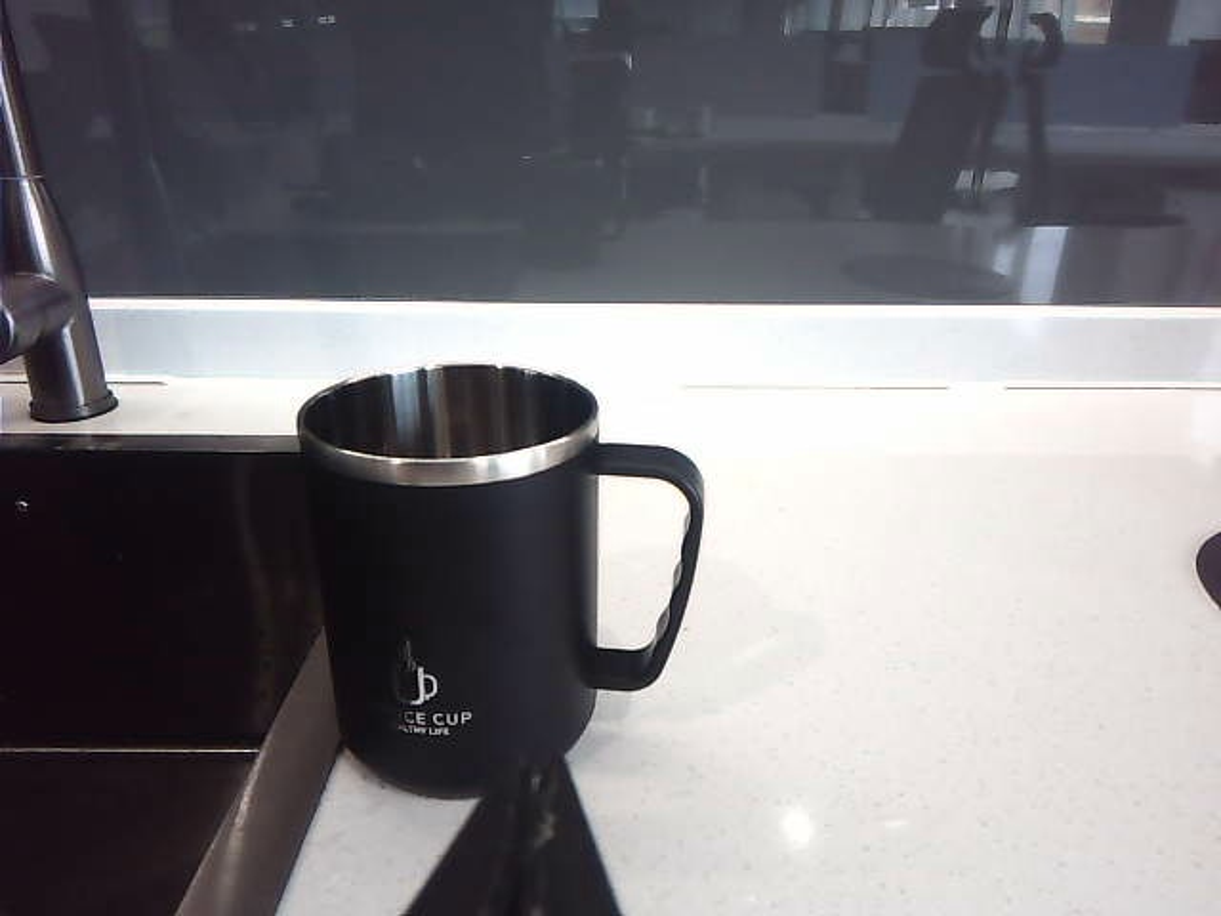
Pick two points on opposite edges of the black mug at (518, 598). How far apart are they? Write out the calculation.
Real size ≈ 12.2 cm
Edge pixels: (487, 367), (541, 760)
Size in pixels = √((541 − 487)² + (760 − 367)²) = 397 px
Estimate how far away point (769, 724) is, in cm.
28.9
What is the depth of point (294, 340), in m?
0.60
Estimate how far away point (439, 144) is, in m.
0.57
